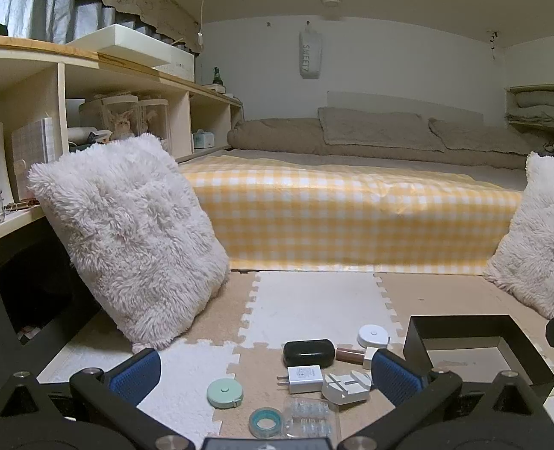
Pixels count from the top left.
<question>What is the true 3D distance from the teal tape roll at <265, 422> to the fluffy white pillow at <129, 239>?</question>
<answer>33.4 cm.</answer>
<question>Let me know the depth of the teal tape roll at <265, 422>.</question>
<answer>33.9 cm.</answer>
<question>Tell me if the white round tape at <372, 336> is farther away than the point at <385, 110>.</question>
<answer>No.</answer>
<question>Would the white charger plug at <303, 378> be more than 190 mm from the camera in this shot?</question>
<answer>Yes.</answer>
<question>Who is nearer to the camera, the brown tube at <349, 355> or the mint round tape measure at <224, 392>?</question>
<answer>The mint round tape measure.</answer>
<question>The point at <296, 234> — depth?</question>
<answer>73.8 cm.</answer>
